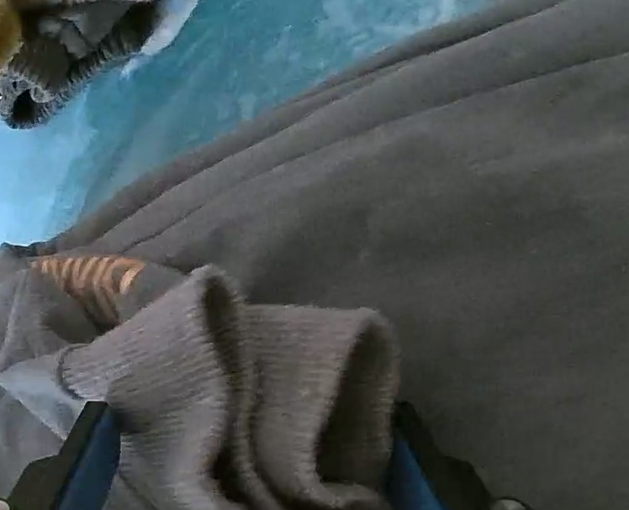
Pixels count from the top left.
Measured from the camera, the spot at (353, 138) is 14.4 cm away.
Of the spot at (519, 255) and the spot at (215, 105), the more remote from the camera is the spot at (215, 105).
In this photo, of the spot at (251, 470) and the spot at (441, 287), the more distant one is the spot at (441, 287).
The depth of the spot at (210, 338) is 10.0 cm.
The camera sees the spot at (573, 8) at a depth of 11.3 cm.
